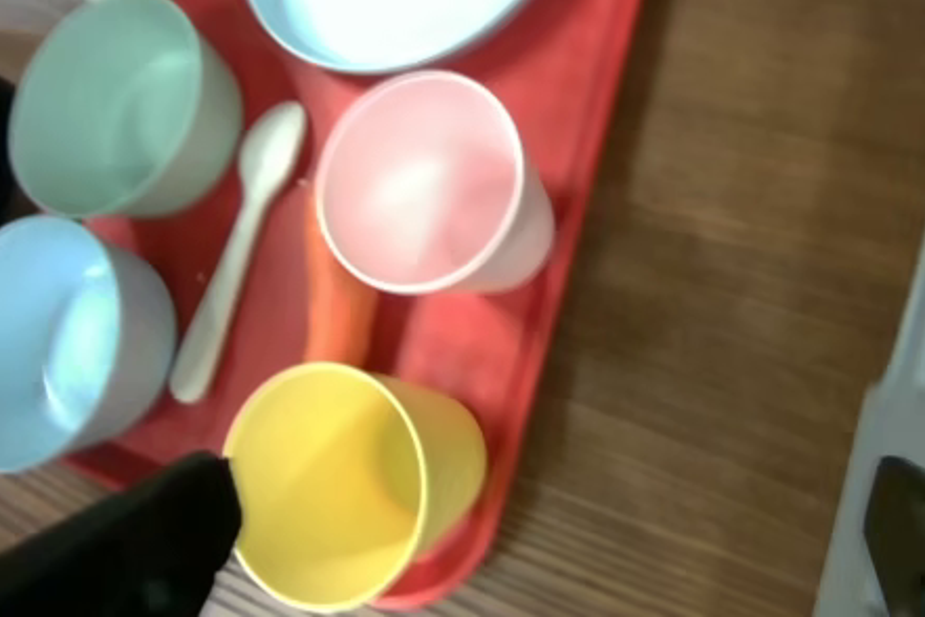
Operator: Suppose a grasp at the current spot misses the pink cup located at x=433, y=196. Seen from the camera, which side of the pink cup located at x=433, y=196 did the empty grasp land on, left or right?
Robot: right
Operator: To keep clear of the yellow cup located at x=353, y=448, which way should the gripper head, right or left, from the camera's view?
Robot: right
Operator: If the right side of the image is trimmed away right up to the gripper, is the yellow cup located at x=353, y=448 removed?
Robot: no
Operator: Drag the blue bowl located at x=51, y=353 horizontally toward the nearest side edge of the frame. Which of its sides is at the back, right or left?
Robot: right
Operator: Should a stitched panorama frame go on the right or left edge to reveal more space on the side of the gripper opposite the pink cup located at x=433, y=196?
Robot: right
